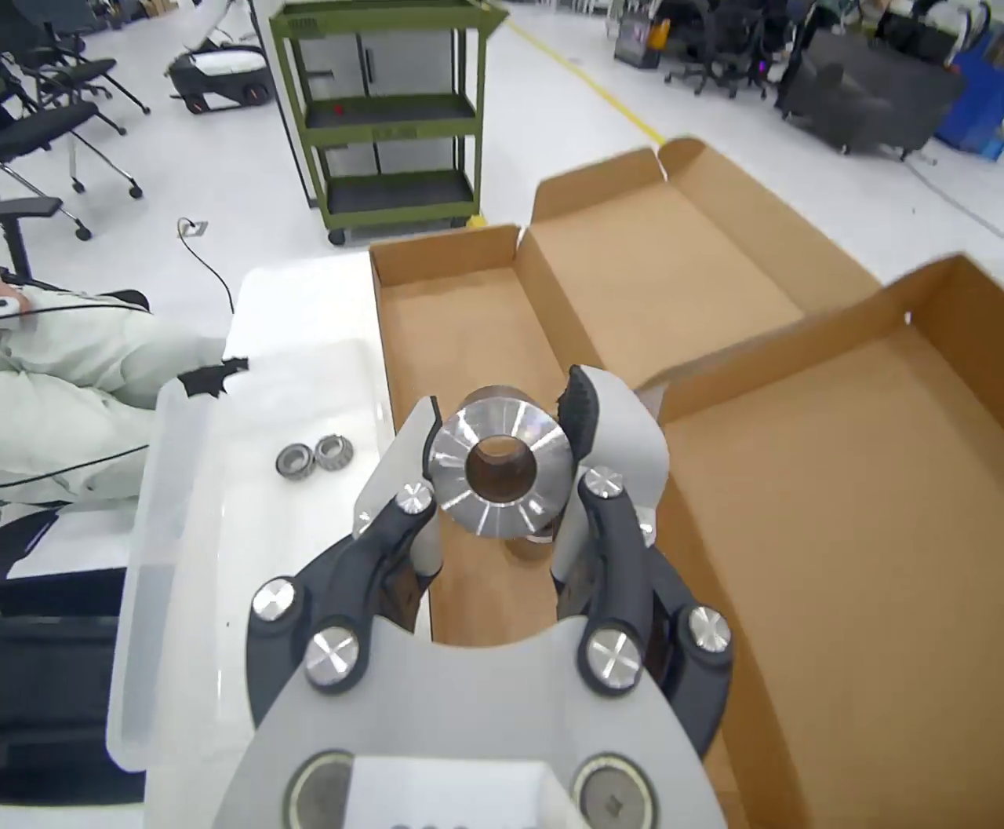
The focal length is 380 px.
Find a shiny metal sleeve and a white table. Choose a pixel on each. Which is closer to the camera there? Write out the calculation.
Shiny metal sleeve: pixel (534, 441), depth ~ 10.6 cm
White table: pixel (300, 300), depth ~ 54.0 cm
Comparison: 10.6 < 54.0
Closer to the camera: shiny metal sleeve
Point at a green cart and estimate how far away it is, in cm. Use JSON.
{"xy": [394, 117], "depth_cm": 130.4}
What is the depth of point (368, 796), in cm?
4.2
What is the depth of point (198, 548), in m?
0.346
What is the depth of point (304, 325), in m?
0.512
